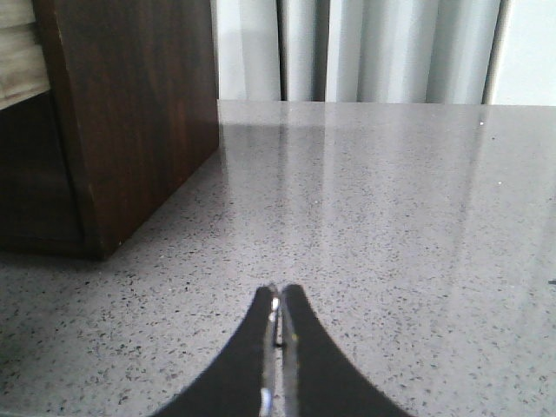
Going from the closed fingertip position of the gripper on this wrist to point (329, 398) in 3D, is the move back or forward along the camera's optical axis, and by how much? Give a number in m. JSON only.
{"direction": "back", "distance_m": 0.051}

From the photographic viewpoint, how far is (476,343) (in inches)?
8.61

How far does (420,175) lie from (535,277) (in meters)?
0.172

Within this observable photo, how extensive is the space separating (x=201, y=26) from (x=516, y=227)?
1.095 ft

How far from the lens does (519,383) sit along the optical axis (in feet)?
0.643

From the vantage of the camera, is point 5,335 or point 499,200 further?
point 499,200

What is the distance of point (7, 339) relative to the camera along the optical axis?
22.4cm

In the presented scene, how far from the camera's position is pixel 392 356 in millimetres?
211

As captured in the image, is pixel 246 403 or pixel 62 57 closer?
pixel 246 403

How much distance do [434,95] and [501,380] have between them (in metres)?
0.616

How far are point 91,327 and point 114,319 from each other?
0.012 metres

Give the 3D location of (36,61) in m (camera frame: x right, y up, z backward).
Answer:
(-0.131, 0.074, -0.229)

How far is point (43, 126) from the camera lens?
0.814 ft

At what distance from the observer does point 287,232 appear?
323 millimetres

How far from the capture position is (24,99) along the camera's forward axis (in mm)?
223

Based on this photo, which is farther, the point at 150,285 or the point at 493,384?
the point at 150,285

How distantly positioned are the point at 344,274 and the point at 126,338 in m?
0.133

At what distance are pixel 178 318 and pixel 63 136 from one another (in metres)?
0.125

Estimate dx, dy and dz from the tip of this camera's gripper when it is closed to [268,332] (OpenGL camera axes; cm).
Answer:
(-0.3, 0.4, 2.9)

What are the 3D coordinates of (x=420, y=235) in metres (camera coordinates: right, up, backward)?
(0.103, -0.027, -0.315)

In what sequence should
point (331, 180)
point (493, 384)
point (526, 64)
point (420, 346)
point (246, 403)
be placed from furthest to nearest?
1. point (526, 64)
2. point (331, 180)
3. point (420, 346)
4. point (493, 384)
5. point (246, 403)

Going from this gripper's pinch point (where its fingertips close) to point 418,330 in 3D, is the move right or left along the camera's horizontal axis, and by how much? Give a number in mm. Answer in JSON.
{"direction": "right", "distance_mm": 72}

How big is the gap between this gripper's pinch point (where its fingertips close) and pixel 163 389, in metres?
0.110

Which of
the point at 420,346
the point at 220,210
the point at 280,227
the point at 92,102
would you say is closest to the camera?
the point at 420,346

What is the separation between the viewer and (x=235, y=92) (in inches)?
29.59

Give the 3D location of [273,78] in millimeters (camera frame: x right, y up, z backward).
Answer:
(-14, 208, -735)

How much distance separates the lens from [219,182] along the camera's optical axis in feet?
1.343
